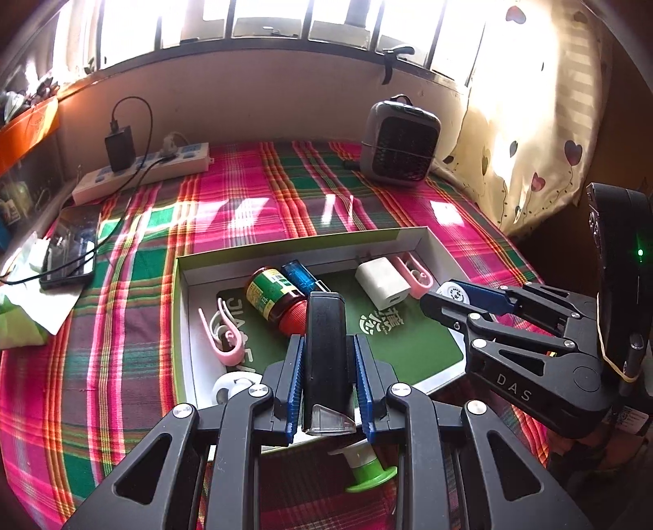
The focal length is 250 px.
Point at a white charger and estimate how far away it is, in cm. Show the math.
Pixel: (386, 288)
Opposite edges: (368, 261), (397, 302)
Apparent span = sqrt((397 - 368)^2 + (302 - 261)^2) = 50 px
Real span ≈ 4.3 cm
Depth = focal length * real span / apparent span = 250 * 4.3 / 50 = 21.5 cm
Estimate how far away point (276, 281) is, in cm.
17.3
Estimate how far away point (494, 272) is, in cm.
27.8
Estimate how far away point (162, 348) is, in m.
0.155
